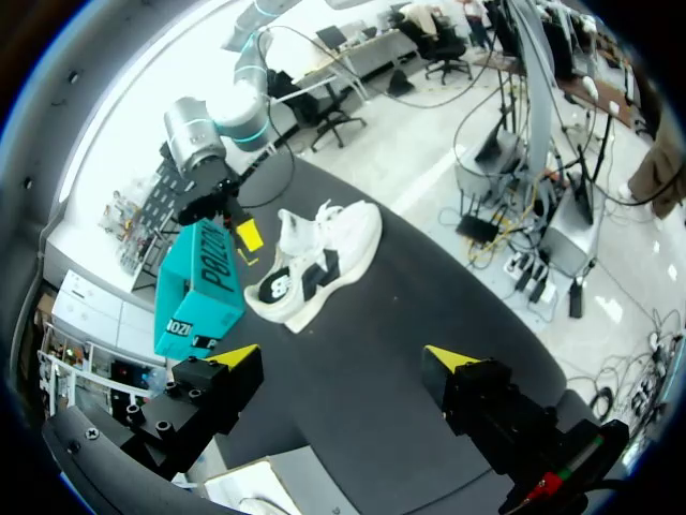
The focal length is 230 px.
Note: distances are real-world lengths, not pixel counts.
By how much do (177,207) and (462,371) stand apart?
381 millimetres

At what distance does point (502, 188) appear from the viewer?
2.683ft

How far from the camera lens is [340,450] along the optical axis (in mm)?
275

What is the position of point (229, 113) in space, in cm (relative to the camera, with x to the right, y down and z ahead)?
(-20.8, -27.4, 30.8)

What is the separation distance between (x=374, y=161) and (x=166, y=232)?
9.229 ft

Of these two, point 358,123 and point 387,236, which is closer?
point 387,236

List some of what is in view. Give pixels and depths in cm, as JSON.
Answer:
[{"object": "teal cardboard shoebox", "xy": [198, 284], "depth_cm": 43.0}, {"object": "sneaker", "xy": [312, 264], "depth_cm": 36.4}]

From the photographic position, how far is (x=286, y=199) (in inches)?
25.92

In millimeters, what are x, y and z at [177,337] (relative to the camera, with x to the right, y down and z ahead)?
(-421, 187, 438)

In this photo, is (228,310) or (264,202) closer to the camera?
(228,310)

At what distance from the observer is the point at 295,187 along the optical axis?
66.6 cm

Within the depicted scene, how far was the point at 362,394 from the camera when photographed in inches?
12.14

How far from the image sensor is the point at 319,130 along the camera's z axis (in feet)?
7.651

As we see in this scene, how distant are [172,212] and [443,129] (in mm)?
3141

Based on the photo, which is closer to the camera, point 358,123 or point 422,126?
point 422,126

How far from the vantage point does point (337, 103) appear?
1819mm

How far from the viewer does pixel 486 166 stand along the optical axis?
822 mm

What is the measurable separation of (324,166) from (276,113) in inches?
60.25
